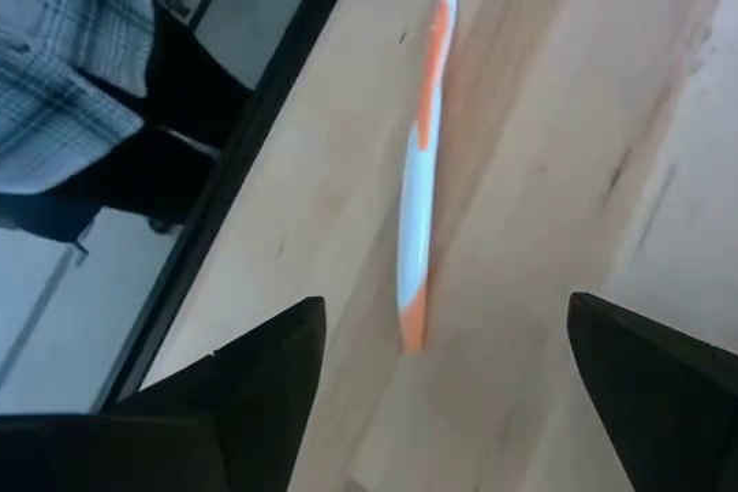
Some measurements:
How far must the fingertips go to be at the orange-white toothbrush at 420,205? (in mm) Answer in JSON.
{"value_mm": 38}
